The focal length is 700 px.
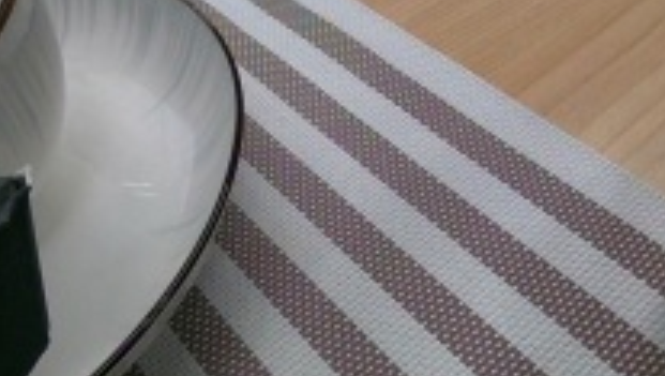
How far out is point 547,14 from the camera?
0.228m

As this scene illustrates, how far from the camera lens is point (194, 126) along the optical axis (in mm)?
194

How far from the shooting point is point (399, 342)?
0.527 feet

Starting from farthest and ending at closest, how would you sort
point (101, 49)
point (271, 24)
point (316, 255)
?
point (271, 24) > point (101, 49) > point (316, 255)

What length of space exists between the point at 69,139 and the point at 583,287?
0.496 ft

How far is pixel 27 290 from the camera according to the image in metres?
0.087

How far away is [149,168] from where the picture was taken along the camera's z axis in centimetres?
19.6

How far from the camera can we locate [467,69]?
0.709 feet

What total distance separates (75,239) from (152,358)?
0.150 feet

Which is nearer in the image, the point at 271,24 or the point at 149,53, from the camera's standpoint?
the point at 149,53

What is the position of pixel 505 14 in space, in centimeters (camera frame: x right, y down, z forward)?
(5.7, -5.7, 23.0)

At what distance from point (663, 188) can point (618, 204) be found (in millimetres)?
13

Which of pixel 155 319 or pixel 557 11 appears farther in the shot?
pixel 557 11

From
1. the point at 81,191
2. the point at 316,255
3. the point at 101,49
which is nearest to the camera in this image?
the point at 316,255

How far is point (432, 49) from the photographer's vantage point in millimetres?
223

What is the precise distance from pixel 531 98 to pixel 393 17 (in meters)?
0.058

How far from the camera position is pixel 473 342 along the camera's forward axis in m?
0.158

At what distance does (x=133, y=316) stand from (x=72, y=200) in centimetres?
4.9

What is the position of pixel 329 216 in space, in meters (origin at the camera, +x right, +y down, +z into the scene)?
(-0.001, 0.008, 0.186)

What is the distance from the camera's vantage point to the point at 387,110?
20.8 centimetres

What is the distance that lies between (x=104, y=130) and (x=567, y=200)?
133mm

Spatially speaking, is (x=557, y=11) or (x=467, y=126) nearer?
(x=467, y=126)

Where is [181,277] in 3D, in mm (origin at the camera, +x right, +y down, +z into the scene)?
(-30, 18, 138)
